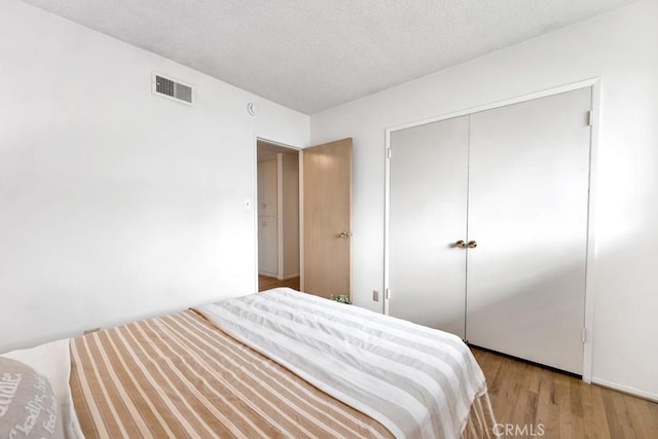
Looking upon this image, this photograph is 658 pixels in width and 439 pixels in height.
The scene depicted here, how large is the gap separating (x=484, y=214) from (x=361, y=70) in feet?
5.47

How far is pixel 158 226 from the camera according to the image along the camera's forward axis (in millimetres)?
2186

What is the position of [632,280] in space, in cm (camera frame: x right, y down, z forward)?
(195, 39, 172)

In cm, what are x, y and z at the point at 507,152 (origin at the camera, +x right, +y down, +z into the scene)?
(143, -53, 214)

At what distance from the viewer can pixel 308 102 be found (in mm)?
3119

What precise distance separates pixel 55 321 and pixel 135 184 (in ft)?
3.34

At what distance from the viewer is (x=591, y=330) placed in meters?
1.83

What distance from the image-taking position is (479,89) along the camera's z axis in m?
2.26

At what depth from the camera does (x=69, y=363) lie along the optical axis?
1042 millimetres

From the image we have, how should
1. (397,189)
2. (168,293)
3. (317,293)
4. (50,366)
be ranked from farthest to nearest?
(317,293) → (397,189) → (168,293) → (50,366)

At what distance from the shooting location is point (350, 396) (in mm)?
857

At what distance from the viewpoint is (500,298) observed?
2180mm

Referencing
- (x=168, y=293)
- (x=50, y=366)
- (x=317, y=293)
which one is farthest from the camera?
(x=317, y=293)

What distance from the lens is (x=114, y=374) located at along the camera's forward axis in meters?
0.99

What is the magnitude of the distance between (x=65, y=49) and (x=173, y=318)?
189 cm

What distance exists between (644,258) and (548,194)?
63 cm

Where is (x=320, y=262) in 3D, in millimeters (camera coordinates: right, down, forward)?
(-108, 533, 3307)

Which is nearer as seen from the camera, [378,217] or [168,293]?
[168,293]

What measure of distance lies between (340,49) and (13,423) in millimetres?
2474

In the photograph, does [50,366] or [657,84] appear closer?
[50,366]

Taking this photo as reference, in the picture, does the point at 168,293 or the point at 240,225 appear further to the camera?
the point at 240,225

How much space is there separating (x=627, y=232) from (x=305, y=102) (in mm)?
2973

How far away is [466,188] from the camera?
2.33 meters
